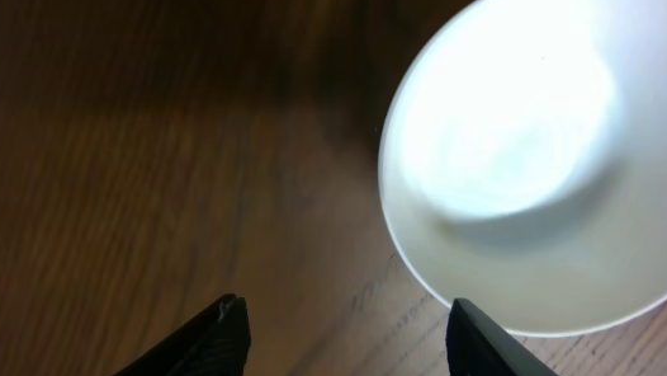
> What distance separates the point at (322, 221) from the camera?
A. 0.184 m
B. 0.289 m
C. 0.454 m
D. 0.713 m
A. 0.184 m
> Depth comparison between the point at (13, 264) and the point at (419, 233): which is farther?
A. the point at (419, 233)
B. the point at (13, 264)
B. the point at (13, 264)
> need distance the point at (425, 342) to the point at (13, 264)
A. 0.198 m
B. 0.389 m
C. 0.100 m
A. 0.198 m
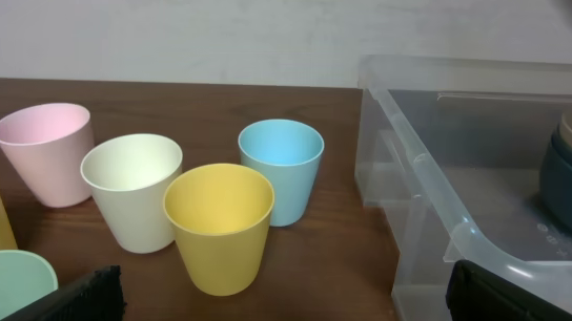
> What distance separates the point at (116, 297) from the camera?
A. 0.092 m
B. 0.064 m
A. 0.092 m
> Depth comparison between the point at (137, 277) and the point at (396, 11): which is farther?
A. the point at (396, 11)
B. the point at (137, 277)
A. the point at (396, 11)
> need distance the point at (396, 11) to the point at (116, 297)
A. 0.281 m
B. 0.574 m
C. 0.138 m
D. 0.067 m
B. 0.574 m
